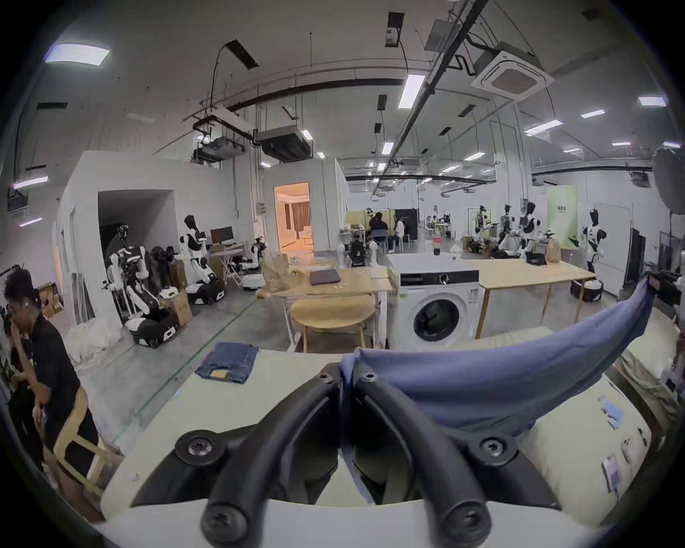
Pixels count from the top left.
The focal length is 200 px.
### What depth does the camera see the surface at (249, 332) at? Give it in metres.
Its depth is about 2.151 metres.

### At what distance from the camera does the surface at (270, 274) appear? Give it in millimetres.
Close to 1334 millimetres.

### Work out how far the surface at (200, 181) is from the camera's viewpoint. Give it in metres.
The surface at (200, 181) sits about 3.958 metres away.

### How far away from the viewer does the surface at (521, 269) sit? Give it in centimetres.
About 138.7 centimetres from the camera.

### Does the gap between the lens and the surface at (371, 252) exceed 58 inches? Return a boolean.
True

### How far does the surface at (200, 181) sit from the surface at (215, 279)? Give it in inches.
roughly 116.2 inches

